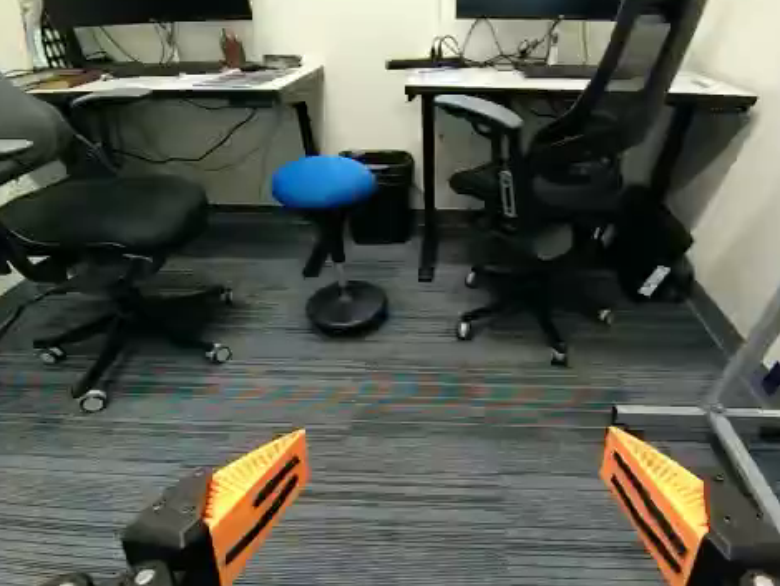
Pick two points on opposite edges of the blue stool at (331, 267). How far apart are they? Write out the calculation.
Real size ≈ 59.7 cm
Edge pixels: (321, 157), (338, 334)
Apparent size = sqrt((338 - 321)^2 + (334 - 157)^2) = 178 px
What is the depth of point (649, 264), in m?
1.699
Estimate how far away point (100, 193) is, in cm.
116.5
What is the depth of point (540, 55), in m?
1.696
